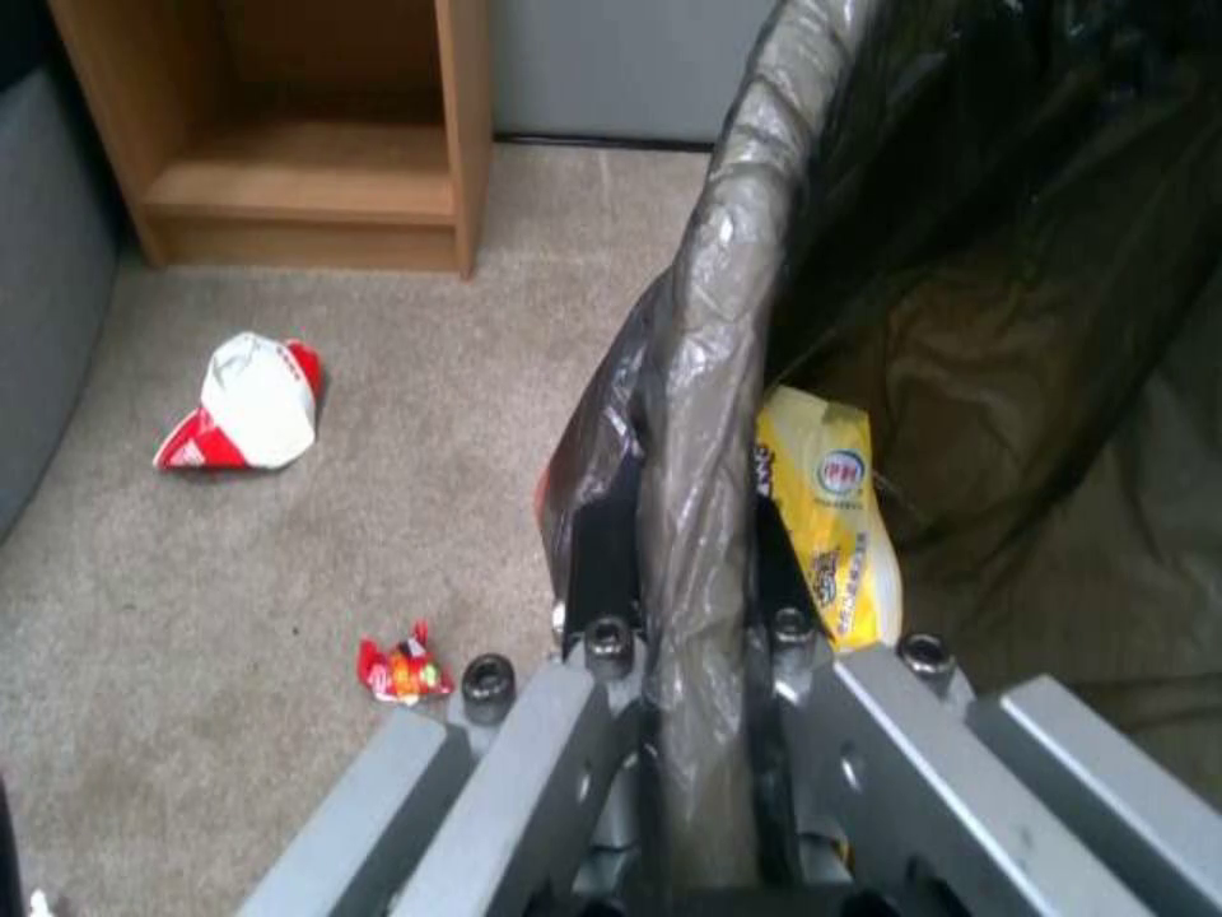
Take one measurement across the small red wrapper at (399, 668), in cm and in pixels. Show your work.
Actual size ≈ 5.3 cm
Edge pixels: (359, 680), (435, 658)
Size in the image = sqrt((435 - 359)^2 + (680 - 658)^2) = 79 px
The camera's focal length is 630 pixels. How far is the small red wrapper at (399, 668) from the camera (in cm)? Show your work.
Depth = focal length * actual size / size in the image = 630 * 5.3 / 79 = 42.3 cm
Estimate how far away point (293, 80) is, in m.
0.855
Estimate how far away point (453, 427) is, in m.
0.589
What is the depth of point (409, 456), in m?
0.563
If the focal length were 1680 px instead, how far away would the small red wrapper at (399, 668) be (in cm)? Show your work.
Depth = focal length * actual size / size in the image = 1680 * 5.3 / 79 = 112.7 cm
